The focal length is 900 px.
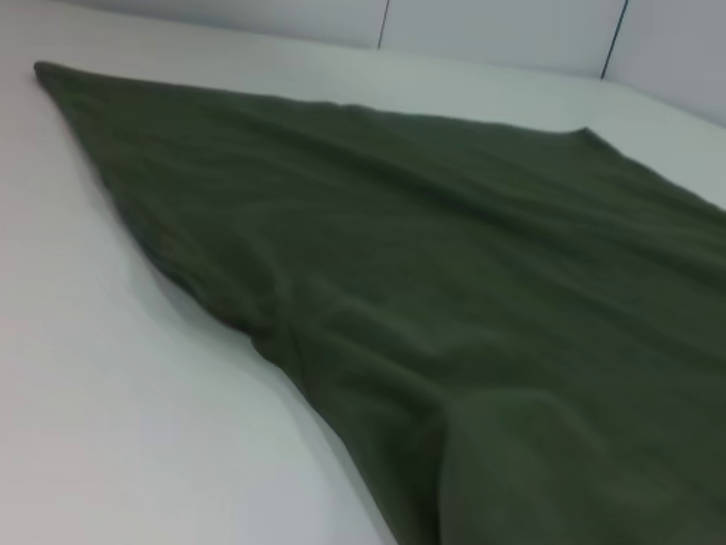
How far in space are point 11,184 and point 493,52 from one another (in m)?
0.89

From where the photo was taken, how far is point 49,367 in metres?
0.32

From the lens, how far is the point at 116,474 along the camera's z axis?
269 mm

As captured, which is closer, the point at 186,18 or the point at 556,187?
the point at 556,187

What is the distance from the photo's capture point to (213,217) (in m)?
0.49

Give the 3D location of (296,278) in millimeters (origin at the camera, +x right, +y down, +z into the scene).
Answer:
(-32, 3, 431)

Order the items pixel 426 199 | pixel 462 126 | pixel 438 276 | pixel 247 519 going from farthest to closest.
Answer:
pixel 462 126
pixel 426 199
pixel 438 276
pixel 247 519

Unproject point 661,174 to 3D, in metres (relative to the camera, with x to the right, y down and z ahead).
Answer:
(0.275, -0.090, 0.845)

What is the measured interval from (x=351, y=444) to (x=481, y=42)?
100.5 centimetres

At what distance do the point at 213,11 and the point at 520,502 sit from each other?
35.01 inches

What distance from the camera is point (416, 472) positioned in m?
0.29

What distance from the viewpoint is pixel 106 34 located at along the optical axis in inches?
34.51

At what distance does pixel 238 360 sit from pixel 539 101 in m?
0.78

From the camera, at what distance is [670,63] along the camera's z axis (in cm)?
125.9

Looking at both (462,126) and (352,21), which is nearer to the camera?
(462,126)

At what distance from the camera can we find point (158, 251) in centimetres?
43.0

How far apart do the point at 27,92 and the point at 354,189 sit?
245mm

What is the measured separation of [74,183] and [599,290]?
0.29 metres

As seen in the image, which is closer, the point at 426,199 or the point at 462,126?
the point at 426,199

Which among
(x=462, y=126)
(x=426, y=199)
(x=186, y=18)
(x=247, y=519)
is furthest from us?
(x=186, y=18)

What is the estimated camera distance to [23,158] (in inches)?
20.40

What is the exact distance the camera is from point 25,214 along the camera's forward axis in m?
0.44

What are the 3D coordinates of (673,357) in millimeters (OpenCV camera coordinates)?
(151, 41, 442)
